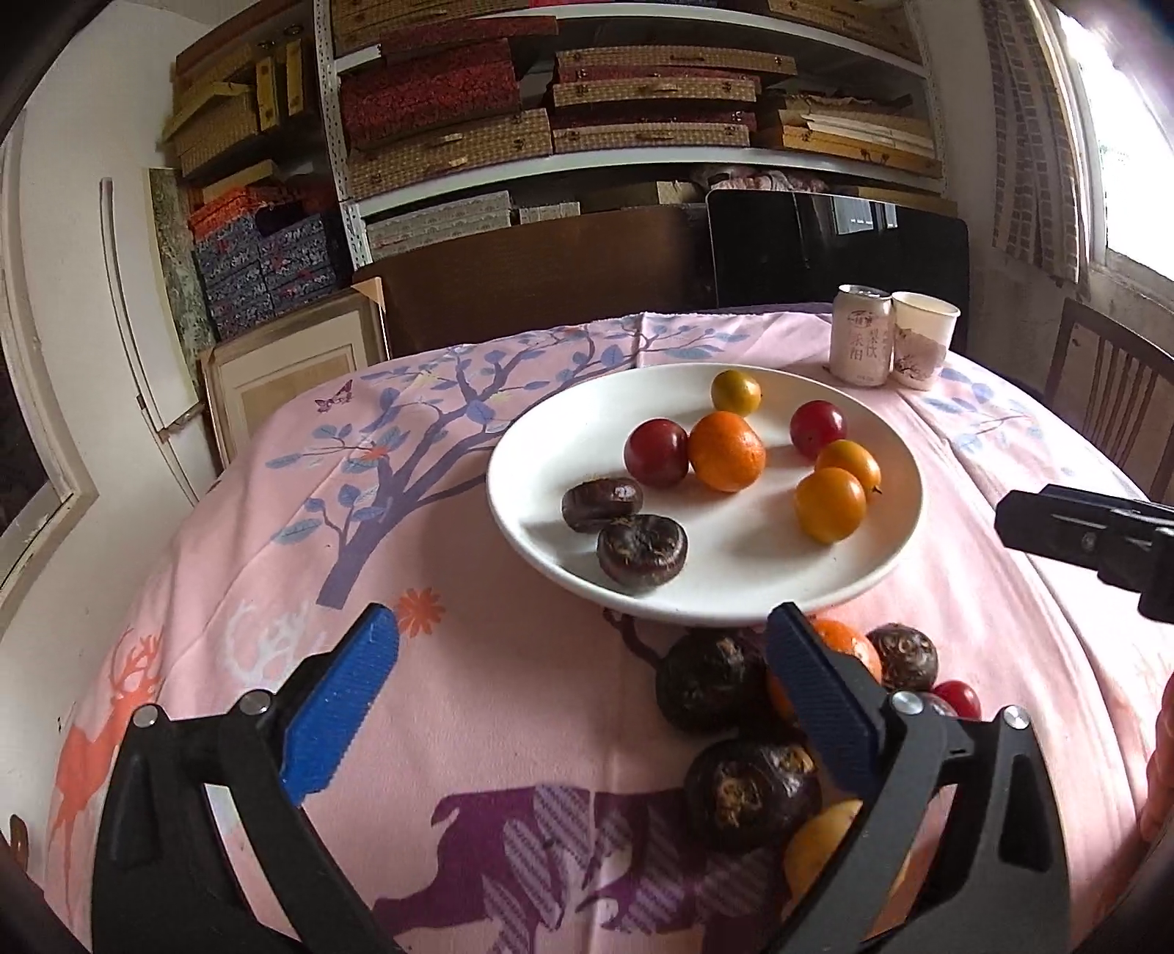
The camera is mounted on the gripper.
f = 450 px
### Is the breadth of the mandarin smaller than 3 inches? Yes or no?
yes

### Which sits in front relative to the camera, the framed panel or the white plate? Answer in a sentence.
The white plate is in front.

